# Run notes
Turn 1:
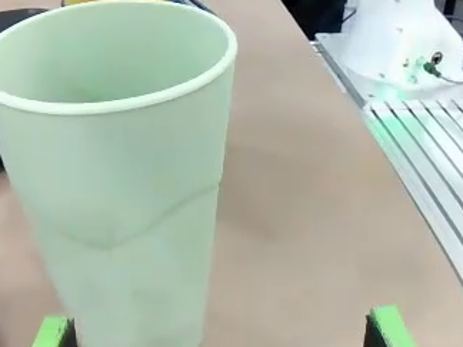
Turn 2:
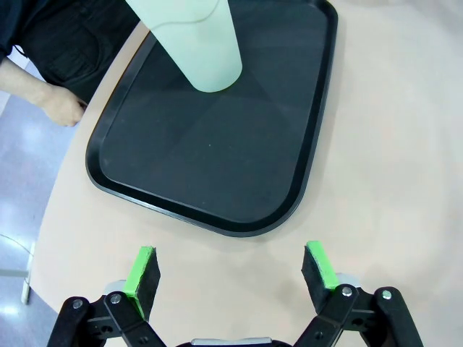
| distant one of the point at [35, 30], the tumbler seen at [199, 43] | point at [35, 30] |
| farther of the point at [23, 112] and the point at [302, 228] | point at [23, 112] |
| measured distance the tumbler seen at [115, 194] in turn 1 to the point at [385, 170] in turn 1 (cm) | 27.0 |
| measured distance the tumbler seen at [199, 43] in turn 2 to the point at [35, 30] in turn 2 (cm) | 35.7 |
